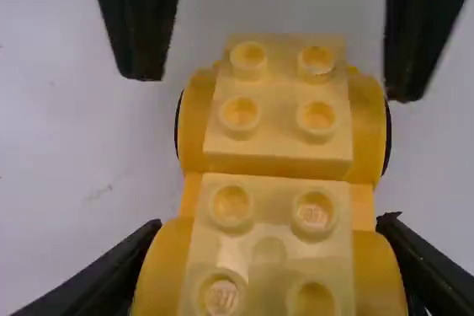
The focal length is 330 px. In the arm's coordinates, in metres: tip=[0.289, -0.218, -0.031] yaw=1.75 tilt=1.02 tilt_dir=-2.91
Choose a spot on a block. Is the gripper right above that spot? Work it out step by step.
Block: at (270, 249)
Going straight down, the gripper lands at: (270, 236)
Offset right in the image ≈ 0.002 m
Offset up in the image ≈ -0.010 m
Image right, in the arm's axes = (cos(yaw), sin(yaw)) = (cos(1.75), sin(1.75)) = (-0.178, 0.984)
Image up, in the arm's axes = (-sin(yaw), cos(yaw)) = (-0.984, -0.178)
Move = offset right × image right + offset up × image up = 0.002 × (-0.178, 0.984) + (-0.010) × (-0.984, -0.178) = (0.009, 0.004) m
New position = tip + move = (0.289, -0.218) + (0.009, 0.004) = (0.298, -0.214) m
Distance to move = √(0.009² + 0.004²) = 0.010 m
Lined up (within 0.02 m)? 0.010 < 0.02, so yes
